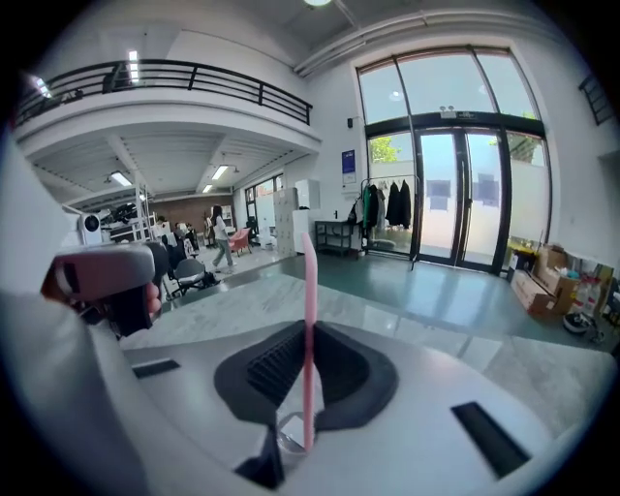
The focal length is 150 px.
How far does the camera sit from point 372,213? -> 2338 mm
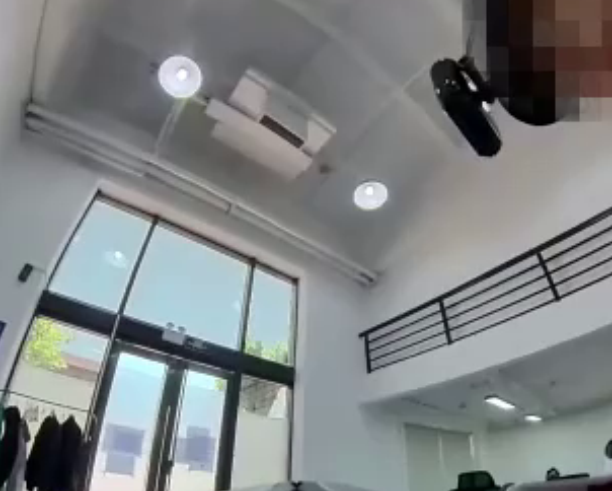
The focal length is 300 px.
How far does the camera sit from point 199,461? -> 2757 mm
